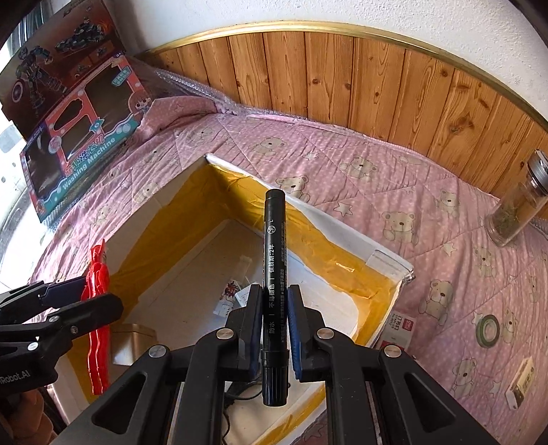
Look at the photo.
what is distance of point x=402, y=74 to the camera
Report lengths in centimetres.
27.2 cm.
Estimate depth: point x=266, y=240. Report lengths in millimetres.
131 mm.
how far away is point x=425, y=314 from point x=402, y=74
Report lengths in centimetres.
38.1 cm.
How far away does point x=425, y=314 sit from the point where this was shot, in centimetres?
20.7 cm.
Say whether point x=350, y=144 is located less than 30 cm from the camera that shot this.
No.
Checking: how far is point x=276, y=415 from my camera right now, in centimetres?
16.7 cm.
